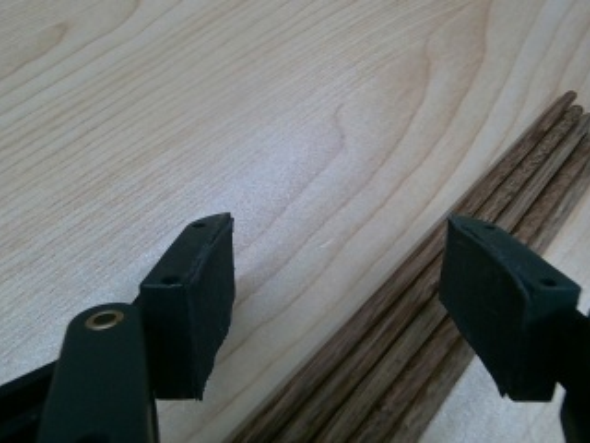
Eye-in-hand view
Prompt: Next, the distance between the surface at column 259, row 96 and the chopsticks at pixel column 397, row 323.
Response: 90 millimeters

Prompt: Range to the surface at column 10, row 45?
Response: 144 millimeters

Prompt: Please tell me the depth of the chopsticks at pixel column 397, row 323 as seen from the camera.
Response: 109 millimeters

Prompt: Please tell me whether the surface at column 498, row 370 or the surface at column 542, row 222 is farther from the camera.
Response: the surface at column 542, row 222

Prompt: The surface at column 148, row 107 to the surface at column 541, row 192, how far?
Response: 136 millimeters

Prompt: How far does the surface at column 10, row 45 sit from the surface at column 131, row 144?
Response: 64 millimeters

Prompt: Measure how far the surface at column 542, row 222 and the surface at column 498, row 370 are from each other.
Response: 73 millimeters

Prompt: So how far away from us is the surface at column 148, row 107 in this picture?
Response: 138 millimeters

